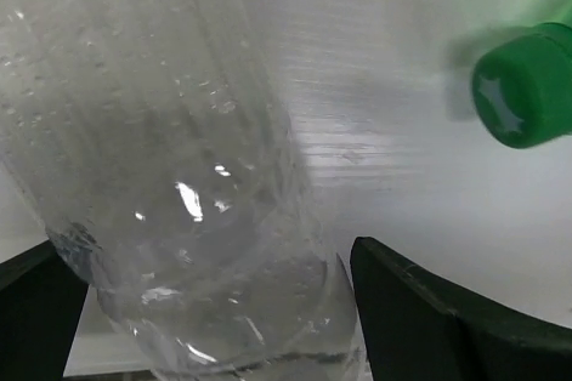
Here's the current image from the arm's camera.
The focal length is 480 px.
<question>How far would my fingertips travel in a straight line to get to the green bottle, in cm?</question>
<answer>My estimate: 10.0cm.</answer>
